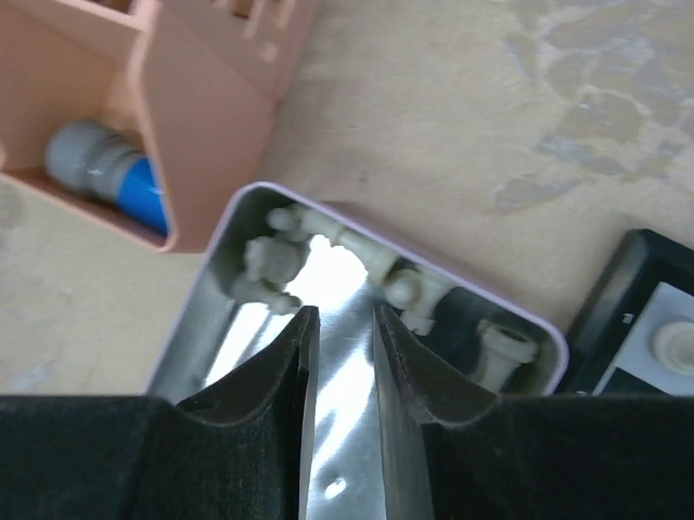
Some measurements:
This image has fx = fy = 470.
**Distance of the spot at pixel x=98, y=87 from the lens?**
The distance between the lens and the spot at pixel x=98, y=87 is 21.1 cm.

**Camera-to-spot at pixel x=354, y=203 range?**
Relative to the camera, the spot at pixel x=354, y=203 sits at a depth of 19.7 cm.

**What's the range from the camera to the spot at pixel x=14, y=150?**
From the viewpoint of this photo, the spot at pixel x=14, y=150 is 18.6 cm away.

